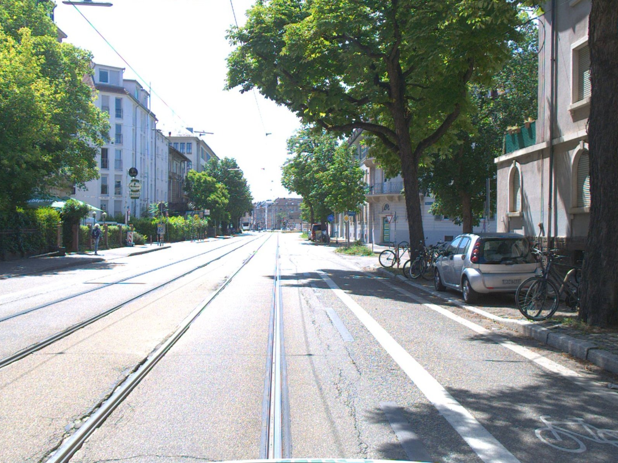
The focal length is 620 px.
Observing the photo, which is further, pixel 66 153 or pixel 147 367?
pixel 66 153

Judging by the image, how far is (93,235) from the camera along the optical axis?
3380cm

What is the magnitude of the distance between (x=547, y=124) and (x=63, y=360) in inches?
729

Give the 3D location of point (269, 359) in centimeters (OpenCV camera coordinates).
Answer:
(-45, 139, 711)

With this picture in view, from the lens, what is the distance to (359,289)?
49.6 feet

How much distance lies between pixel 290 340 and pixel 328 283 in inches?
333

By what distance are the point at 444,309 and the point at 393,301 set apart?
51.3 inches

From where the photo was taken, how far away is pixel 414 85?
75.6 feet

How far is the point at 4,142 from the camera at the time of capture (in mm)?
23219

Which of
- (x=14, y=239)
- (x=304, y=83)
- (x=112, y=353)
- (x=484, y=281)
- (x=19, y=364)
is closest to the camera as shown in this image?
(x=19, y=364)

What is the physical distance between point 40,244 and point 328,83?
52.7 ft

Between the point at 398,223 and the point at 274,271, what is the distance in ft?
122

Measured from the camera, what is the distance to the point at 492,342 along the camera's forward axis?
8539 mm

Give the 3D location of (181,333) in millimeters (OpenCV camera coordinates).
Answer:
(-1785, 1374, 8714)

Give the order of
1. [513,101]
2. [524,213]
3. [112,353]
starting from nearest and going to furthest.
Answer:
[112,353]
[524,213]
[513,101]

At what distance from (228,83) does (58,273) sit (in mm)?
9003

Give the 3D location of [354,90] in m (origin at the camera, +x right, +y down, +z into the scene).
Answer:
(1.85, -5.50, 25.45)

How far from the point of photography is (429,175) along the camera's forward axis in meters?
36.6

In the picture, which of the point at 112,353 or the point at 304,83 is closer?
the point at 112,353

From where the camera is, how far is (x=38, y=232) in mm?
28745

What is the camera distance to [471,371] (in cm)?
673

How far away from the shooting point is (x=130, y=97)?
229ft

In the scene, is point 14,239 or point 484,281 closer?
point 484,281
